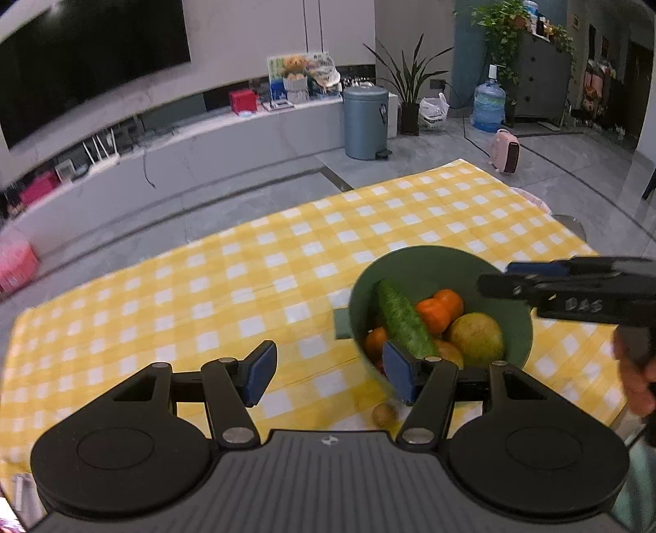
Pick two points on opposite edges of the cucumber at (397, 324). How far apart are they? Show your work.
Physical span ≈ 3.5 cm
Edge pixels: (386, 332), (418, 313)
Apparent span = √((418 - 386)² + (332 - 313)²) = 37 px
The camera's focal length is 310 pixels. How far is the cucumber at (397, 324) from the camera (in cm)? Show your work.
Distance from the camera = focal length · physical span / apparent span = 310 · 3.5 / 37 = 29.3 cm
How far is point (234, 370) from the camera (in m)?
0.106
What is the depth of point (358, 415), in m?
0.297
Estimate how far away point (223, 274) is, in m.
0.458
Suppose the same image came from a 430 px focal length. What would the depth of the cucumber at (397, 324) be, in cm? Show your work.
Distance from the camera = focal length · physical span / apparent span = 430 · 3.5 / 37 = 40.7 cm
